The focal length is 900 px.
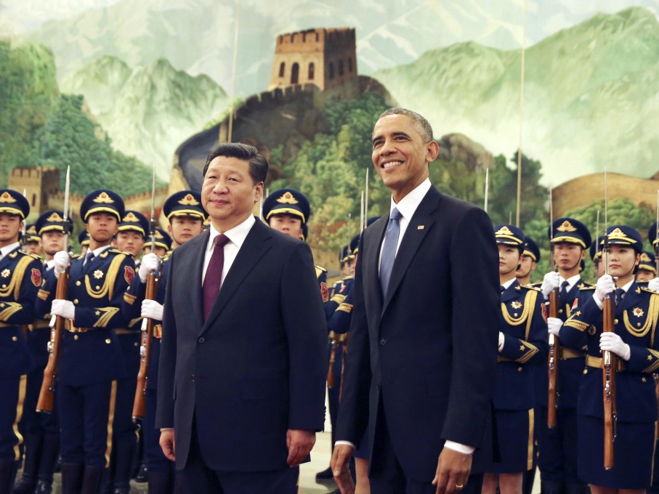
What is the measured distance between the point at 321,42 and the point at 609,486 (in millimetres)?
11278

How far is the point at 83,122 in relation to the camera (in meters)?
15.7

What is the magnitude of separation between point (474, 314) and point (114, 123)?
14.0 metres

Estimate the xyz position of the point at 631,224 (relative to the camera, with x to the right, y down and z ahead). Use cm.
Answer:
(406, -31, 1204)

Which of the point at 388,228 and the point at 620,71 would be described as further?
the point at 620,71

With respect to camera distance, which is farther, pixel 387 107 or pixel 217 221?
pixel 387 107

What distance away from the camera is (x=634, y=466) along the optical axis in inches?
201

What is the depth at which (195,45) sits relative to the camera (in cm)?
1601

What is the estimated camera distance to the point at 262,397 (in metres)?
3.23

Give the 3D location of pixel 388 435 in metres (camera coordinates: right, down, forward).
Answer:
(0.19, 0.60, 2.85)

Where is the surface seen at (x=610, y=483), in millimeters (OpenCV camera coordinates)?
(1609, 1353, 5123)

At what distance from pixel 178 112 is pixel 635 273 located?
1129 cm

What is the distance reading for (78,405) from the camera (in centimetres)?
590

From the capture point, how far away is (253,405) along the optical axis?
10.6 ft

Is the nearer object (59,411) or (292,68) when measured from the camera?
(59,411)

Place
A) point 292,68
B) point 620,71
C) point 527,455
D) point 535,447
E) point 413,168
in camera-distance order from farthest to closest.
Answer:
point 292,68, point 620,71, point 535,447, point 527,455, point 413,168

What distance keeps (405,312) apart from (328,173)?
11821 millimetres

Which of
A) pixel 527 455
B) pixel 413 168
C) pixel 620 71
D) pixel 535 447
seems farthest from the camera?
pixel 620 71

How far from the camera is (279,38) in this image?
610 inches

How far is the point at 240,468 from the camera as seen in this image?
319 centimetres

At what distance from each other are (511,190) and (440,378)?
10.7 m

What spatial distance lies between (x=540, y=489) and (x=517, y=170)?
682 cm

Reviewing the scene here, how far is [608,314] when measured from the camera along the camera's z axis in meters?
5.12
